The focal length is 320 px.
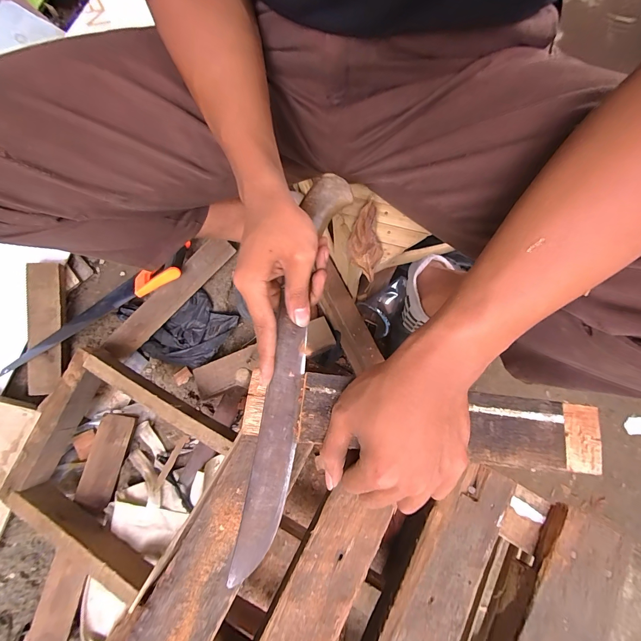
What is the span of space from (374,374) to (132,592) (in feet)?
1.93

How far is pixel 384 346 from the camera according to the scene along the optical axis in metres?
0.70

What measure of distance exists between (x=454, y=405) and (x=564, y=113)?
0.810 feet

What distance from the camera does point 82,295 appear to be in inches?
28.55

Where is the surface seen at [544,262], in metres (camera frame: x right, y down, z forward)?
(0.139, -0.036, 0.200)

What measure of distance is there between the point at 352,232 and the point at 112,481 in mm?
661

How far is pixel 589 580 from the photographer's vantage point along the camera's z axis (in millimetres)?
269

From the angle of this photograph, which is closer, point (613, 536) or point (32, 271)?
point (613, 536)

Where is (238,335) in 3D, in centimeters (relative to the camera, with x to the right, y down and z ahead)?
(-18.5, 3.4, 72.9)

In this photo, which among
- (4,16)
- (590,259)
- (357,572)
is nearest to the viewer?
(590,259)

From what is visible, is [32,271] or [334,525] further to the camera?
[32,271]

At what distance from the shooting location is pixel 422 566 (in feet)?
0.91

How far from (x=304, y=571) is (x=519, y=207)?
1.076ft

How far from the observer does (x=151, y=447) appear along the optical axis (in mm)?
642

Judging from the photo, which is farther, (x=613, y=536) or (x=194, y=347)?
(x=194, y=347)

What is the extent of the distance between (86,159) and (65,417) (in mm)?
493

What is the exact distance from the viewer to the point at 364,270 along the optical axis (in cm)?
46.3

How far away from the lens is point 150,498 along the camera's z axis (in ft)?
1.94

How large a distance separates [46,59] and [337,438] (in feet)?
1.40

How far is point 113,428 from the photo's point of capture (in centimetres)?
65.3

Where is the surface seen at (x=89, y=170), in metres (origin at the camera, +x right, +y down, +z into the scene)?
(-0.223, -0.144, 0.311)

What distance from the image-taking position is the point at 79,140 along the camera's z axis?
30.4 centimetres

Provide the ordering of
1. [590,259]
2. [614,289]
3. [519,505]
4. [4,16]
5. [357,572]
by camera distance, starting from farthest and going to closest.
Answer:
[4,16]
[519,505]
[357,572]
[614,289]
[590,259]
